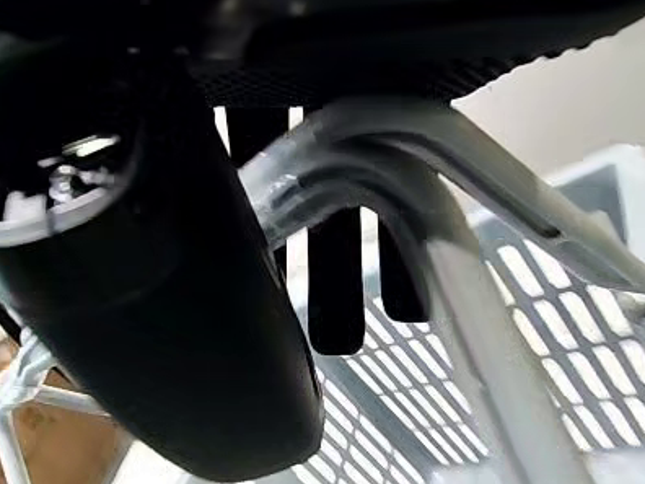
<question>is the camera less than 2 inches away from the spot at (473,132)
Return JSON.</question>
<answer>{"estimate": false}</answer>
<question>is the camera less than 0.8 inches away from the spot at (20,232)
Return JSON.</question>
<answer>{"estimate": false}</answer>
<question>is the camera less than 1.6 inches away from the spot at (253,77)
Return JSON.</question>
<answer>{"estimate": false}</answer>
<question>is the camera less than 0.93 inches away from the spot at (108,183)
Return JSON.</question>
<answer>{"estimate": false}</answer>
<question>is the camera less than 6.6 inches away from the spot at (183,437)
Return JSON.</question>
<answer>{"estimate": true}</answer>
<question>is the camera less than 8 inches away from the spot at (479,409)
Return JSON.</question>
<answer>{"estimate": true}</answer>
